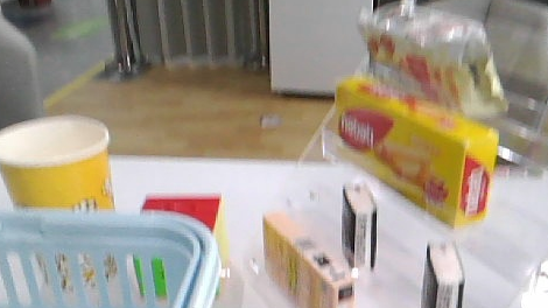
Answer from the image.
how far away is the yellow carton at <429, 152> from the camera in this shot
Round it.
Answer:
About 50 centimetres.
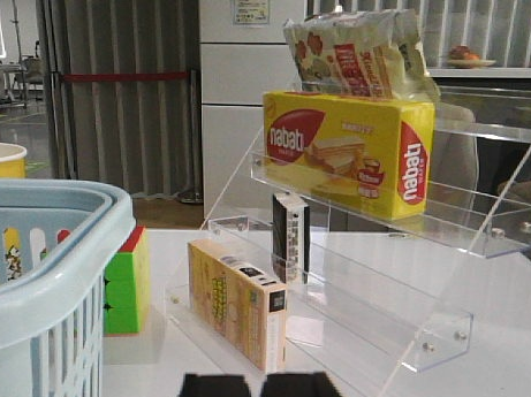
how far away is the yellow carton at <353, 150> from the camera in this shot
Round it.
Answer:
About 48 centimetres.
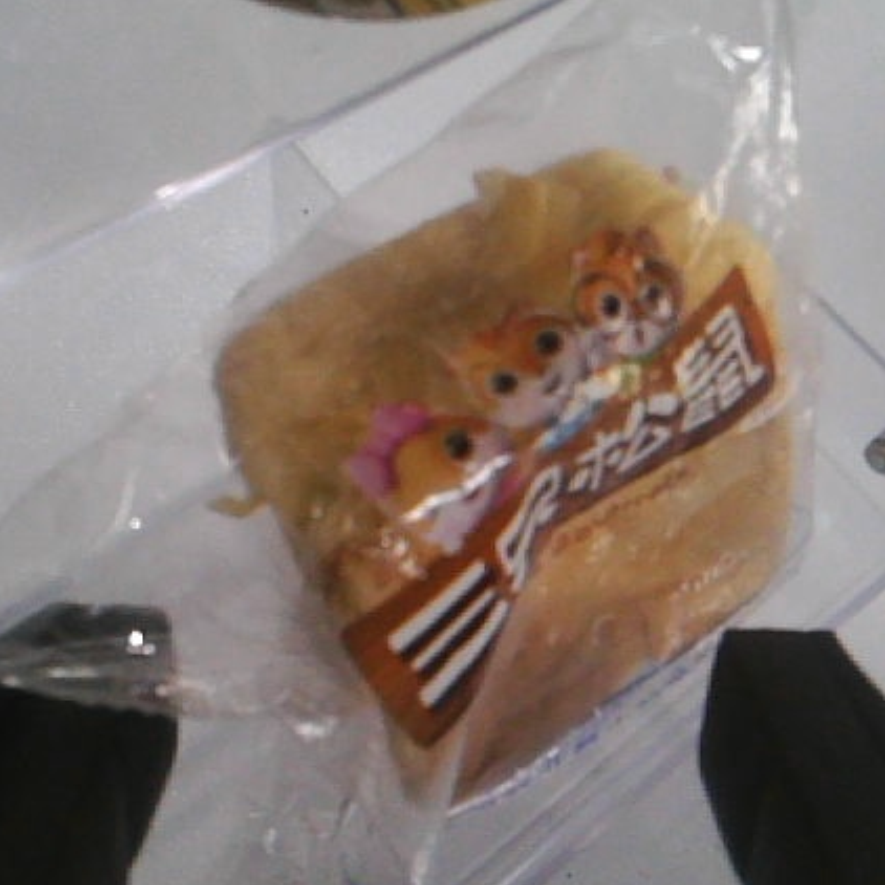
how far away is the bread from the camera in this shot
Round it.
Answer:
About 12 centimetres.
